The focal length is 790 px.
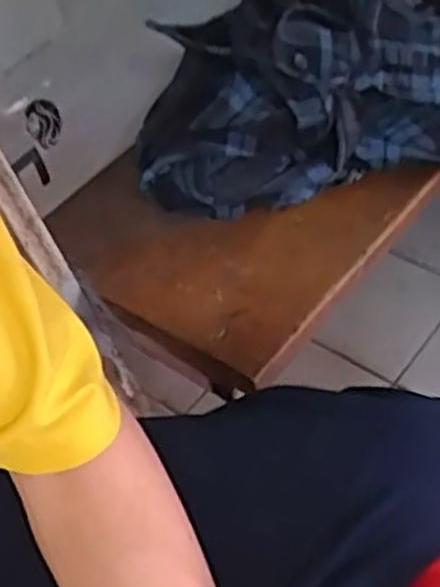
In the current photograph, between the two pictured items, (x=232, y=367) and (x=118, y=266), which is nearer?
(x=232, y=367)

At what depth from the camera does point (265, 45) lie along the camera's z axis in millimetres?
632

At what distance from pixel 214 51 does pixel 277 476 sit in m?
0.396

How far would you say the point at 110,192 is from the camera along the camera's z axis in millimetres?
739

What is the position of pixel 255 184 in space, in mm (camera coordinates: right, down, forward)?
(30, -91, 668)

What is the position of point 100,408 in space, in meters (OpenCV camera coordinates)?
(-0.052, 0.050, 0.342)

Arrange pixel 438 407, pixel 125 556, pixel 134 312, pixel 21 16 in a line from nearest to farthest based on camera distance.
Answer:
1. pixel 125 556
2. pixel 438 407
3. pixel 134 312
4. pixel 21 16

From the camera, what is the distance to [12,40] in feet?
3.081

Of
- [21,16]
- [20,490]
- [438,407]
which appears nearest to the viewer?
[20,490]

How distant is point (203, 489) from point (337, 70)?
1.232ft

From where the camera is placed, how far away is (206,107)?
2.135ft

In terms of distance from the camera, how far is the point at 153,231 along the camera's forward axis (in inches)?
27.58

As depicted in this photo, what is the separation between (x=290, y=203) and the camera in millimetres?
698

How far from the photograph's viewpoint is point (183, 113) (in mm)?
670

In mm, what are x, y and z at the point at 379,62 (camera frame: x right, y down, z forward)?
(128, -184, 645)

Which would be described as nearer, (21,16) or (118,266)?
(118,266)

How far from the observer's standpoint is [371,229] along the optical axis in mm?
662

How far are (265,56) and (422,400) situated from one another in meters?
0.330

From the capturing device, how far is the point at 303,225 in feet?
2.226

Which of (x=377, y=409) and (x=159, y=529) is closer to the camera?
(x=159, y=529)

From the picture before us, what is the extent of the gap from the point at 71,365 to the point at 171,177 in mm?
345

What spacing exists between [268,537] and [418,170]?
406 millimetres

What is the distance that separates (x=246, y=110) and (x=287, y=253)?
0.393ft
